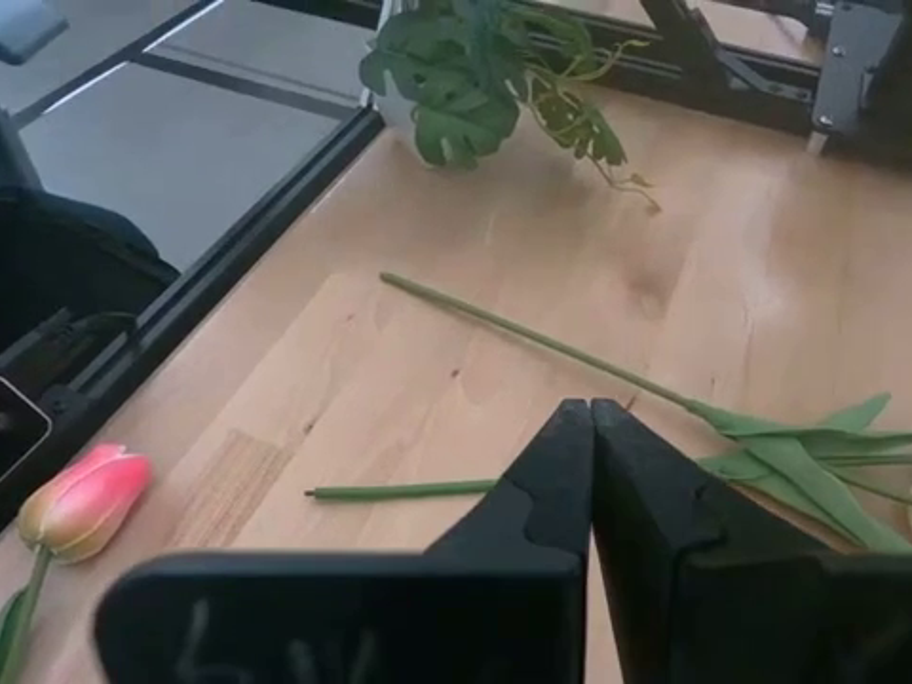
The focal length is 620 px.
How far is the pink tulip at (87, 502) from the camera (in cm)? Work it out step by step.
Actual size: about 3.1 cm
Opposite edges: (59, 474), (115, 530)
Size in the image = sqrt((115 - 59)^2 + (530 - 474)^2) = 79 px
Depth = focal length * actual size / size in the image = 620 * 3.1 / 79 = 24.3 cm
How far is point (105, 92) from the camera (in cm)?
183.5
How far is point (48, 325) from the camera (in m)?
0.276
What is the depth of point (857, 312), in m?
0.351
